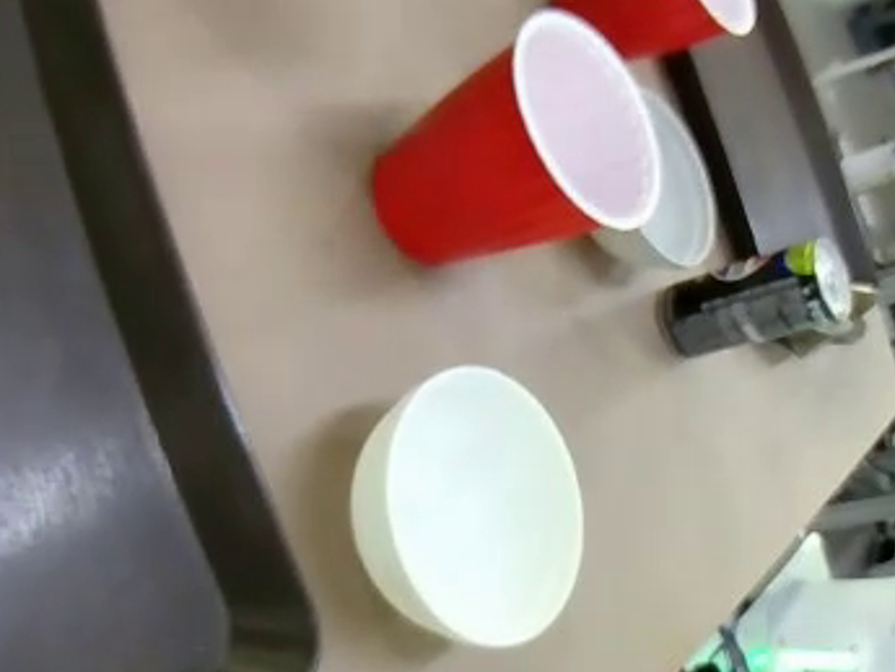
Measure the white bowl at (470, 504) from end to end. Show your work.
Physical size ≈ 10.9 cm
Endpoints: (465, 367), (465, 644)
Size in pixels = 644 - 367 = 277 px
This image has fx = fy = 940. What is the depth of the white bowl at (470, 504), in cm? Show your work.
Distance from the camera = focal length × physical size / size in pixels = 940 × 10.9 / 277 = 37.0 cm
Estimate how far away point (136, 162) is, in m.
0.292
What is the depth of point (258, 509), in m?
0.310
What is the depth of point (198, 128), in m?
0.344
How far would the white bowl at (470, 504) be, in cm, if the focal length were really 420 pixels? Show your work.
Distance from the camera = focal length × physical size / size in pixels = 420 × 10.9 / 277 = 16.5 cm
